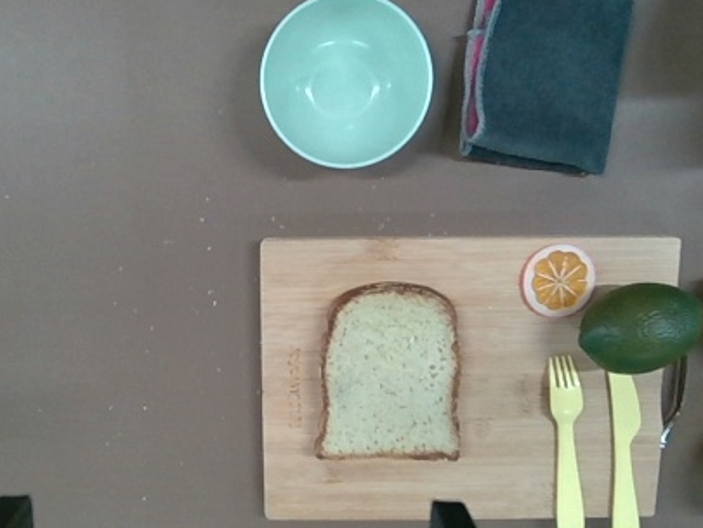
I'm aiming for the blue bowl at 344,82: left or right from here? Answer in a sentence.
That's right.
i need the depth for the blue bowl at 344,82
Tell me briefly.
Close to 50.5 cm.
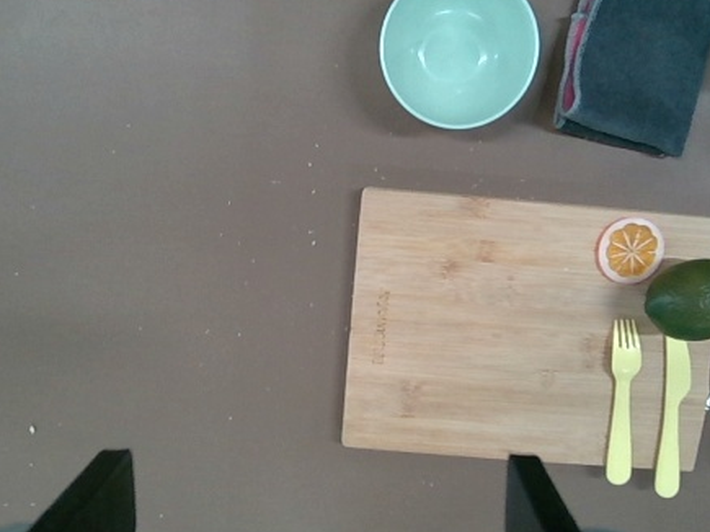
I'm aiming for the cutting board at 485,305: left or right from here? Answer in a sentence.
That's right.
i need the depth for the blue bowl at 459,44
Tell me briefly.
Close to 51.2 cm.
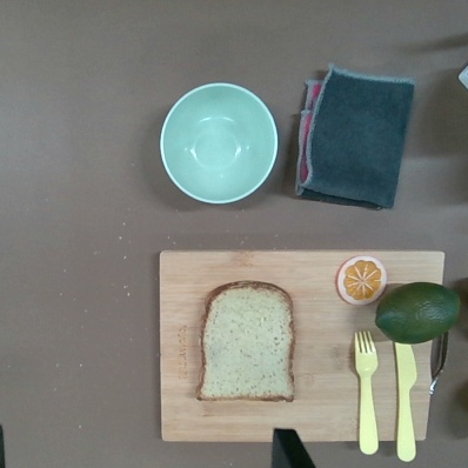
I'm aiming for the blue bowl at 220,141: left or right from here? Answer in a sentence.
That's right.
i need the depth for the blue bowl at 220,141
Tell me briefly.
Close to 50.4 cm.
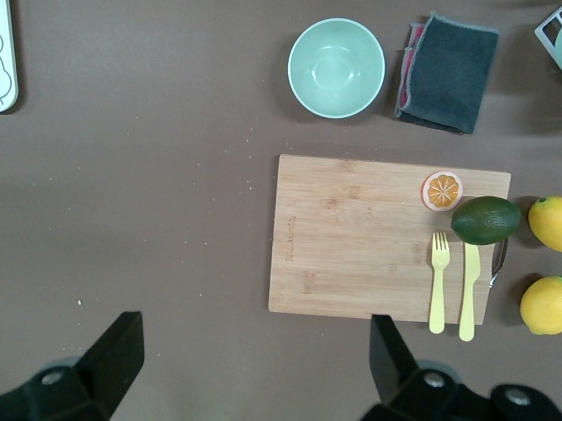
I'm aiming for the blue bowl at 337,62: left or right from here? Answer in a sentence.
That's right.
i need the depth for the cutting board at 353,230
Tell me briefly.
Close to 55.6 cm.
